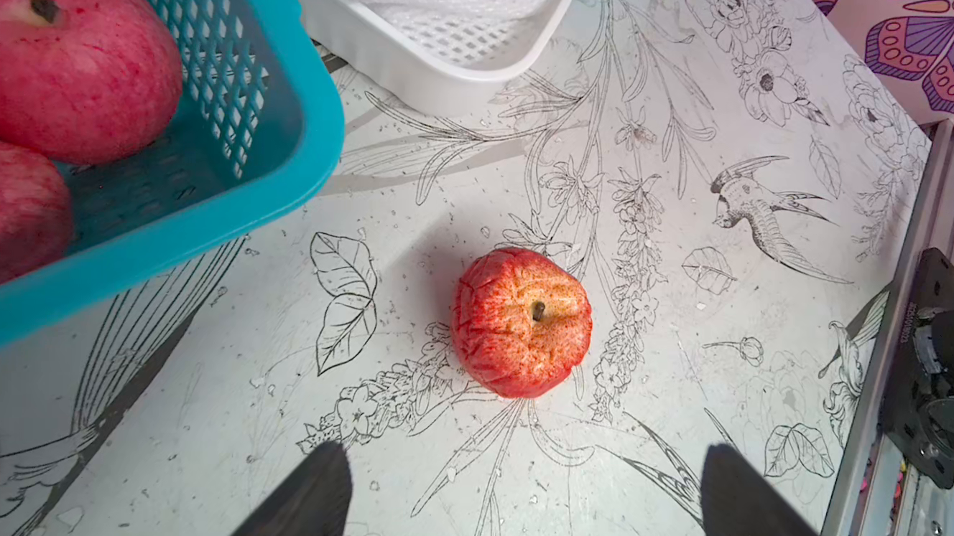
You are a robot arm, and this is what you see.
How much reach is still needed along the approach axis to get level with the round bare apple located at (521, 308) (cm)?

11.1 centimetres

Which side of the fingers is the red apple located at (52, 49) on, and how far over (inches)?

left 6.5 inches

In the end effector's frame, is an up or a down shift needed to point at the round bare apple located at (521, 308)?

down

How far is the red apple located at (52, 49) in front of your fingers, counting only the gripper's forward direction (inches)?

4.3 inches

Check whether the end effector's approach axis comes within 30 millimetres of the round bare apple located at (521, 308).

no

